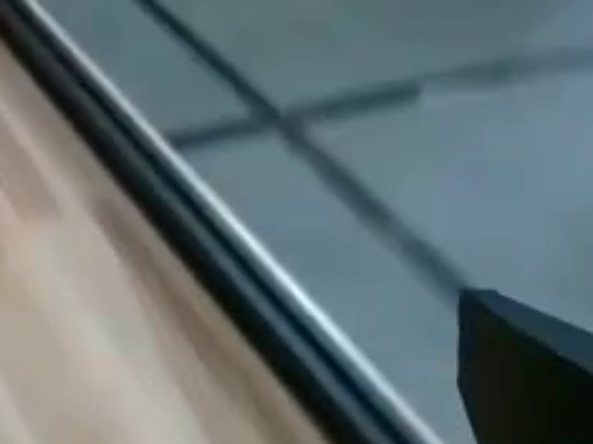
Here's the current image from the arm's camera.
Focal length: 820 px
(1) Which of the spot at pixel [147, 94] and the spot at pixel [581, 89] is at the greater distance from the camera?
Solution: spot at pixel [581, 89]
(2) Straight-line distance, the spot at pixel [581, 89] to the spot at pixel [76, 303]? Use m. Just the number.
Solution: 2.44
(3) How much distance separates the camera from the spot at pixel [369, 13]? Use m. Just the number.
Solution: 2.60
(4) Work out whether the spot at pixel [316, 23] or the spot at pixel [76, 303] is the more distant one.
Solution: spot at pixel [316, 23]
